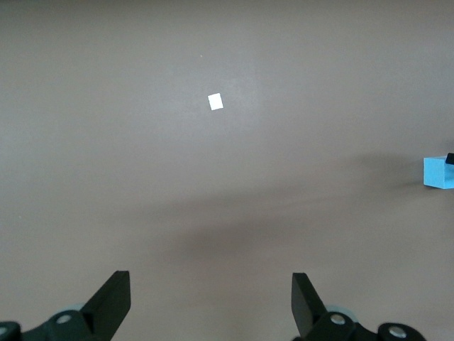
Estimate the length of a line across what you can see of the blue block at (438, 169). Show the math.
True size ≈ 6.2 cm
Endpoints: (438, 157), (438, 187)
Size in the image = 187 - 157 = 30 px
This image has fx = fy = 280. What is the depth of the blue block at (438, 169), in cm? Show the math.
Distance = focal length × true size / size in the image = 280 × 6.2 / 30 = 57.9 cm
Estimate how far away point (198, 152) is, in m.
0.558
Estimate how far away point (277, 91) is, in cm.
54.7
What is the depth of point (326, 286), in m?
0.604
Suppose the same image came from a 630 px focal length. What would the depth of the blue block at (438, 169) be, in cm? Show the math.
Distance = focal length × true size / size in the image = 630 × 6.2 / 30 = 130.2 cm
